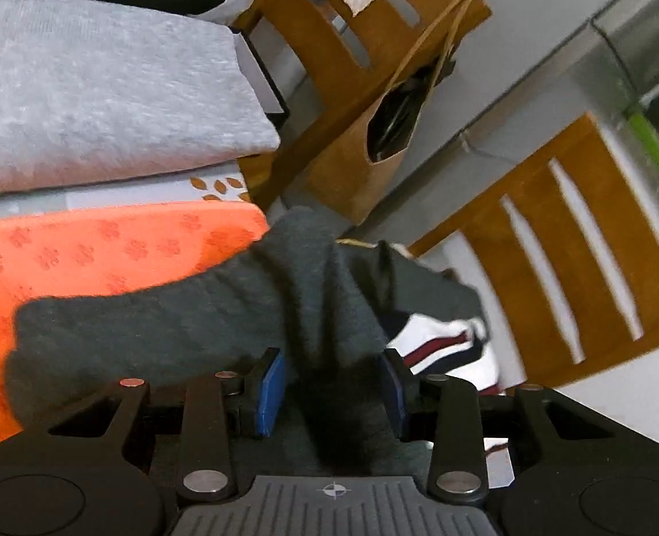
Prompt: Does the spot at (481, 350) appear closer to the camera than the folded light grey knit at pixel (53, 95) in this picture?
Response: No

Prompt: Give me the range from the camera to the dark grey fleece garment at pixel (202, 314). [inches] Roughly is fine. Number only.
Response: 6

Prompt: Compare the spot at (650, 121) with the spot at (8, 24): which one is closer to the camera?
Response: spot at (8, 24)

Prompt: what is distance of the spot at (613, 388) to the camera
[inches] Roughly is fine. Number only.
Response: 46

Prompt: From where the camera stands, is the spot at (568, 333) or the spot at (135, 277) closer?
Response: spot at (135, 277)

Prompt: Please determine how far apart the folded light grey knit at pixel (53, 95) and the dark grey fleece garment at pixel (202, 314) are. [inches] Roughly is fine. Number only.
Response: 5

